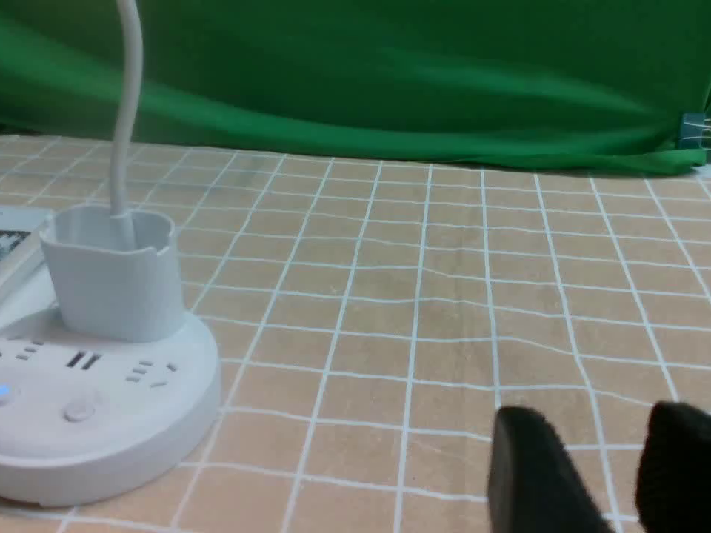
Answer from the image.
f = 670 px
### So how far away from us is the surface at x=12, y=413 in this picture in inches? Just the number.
11.8

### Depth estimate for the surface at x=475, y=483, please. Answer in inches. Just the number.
12.5

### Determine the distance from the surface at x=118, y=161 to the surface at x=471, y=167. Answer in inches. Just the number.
15.0

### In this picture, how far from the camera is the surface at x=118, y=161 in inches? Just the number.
13.4

